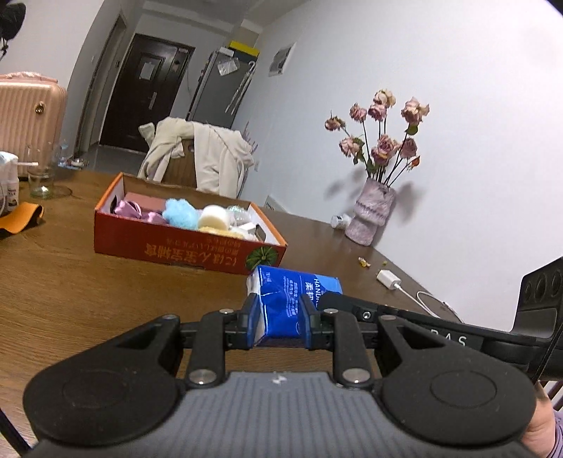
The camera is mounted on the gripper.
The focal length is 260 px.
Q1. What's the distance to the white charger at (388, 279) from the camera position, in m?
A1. Roughly 0.649 m.

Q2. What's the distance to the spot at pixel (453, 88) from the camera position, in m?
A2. Roughly 0.710 m.

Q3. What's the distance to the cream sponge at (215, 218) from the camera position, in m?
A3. Roughly 0.468 m.

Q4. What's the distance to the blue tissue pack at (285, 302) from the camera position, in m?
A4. Roughly 0.154 m.

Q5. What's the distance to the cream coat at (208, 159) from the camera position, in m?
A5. Roughly 1.224 m.

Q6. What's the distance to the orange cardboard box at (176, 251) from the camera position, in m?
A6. Roughly 0.389 m.

